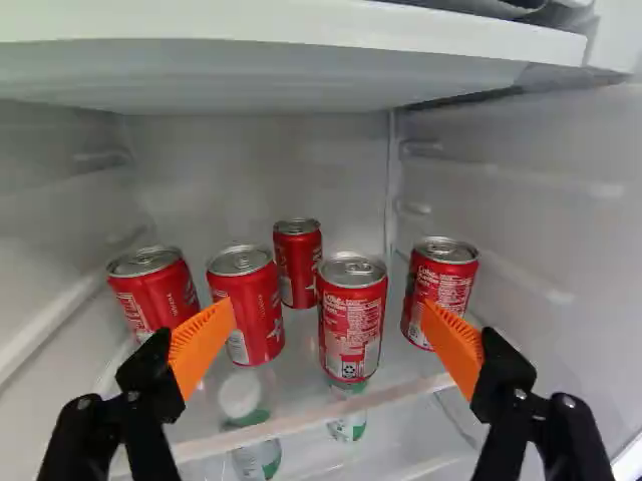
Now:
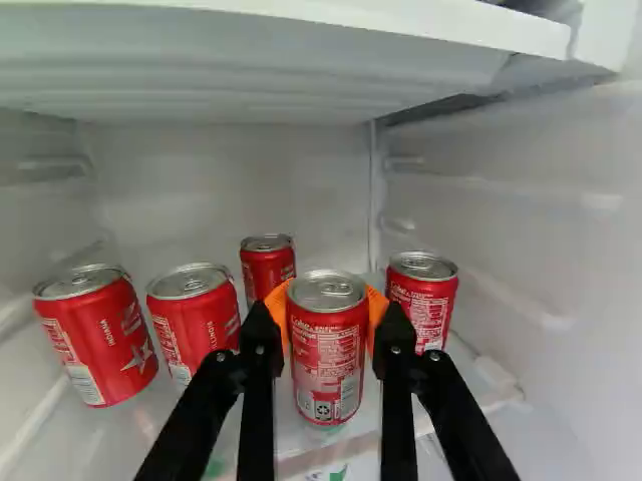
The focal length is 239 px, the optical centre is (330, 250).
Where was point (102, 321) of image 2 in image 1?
[168, 295]
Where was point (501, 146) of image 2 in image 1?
[517, 136]
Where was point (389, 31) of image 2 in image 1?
[429, 53]
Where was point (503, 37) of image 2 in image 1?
[524, 51]
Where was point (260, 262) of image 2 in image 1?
[292, 243]
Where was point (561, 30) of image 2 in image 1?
[578, 41]
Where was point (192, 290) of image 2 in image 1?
[244, 268]
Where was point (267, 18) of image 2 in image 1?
[332, 49]
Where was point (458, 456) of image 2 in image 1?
on the gripper
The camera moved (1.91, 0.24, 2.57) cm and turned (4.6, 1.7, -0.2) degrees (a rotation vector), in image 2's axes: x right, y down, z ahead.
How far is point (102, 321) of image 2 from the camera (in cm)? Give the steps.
In image 1: (168, 295)
Lens distortion: small
Corrected for the turn = (168, 295) rotated by (-4.6, -1.7, 0.2) degrees = (154, 316)
Shift in x = 154 - 102 = 52 px
Pixels from centre = 154 - 330 = -176 px
Depth = (focal length * move right - pixels from centre * move ahead) / shift = (239 * 1.91 - (-176) * 2.57) / 52 = (456.49 - (-452.32)) / 52 = 908.81 / 52 = 17.5 cm
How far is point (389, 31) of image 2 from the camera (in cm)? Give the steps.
In image 1: (429, 53)
Lens distortion: small
Corrected for the turn = (429, 53) rotated by (-4.6, -1.7, 0.2) degrees = (416, 86)
Shift in y = 86 - 31 = 55 px
Pixels from centre = 86 - 250 = -164 px
Depth = (focal length * move down - pixels from centre * move ahead) / shift = (239 * 0.24 - (-164) * 2.57) / 55 = (57.36 - (-421.48)) / 55 = 478.84 / 55 = 8.7 cm
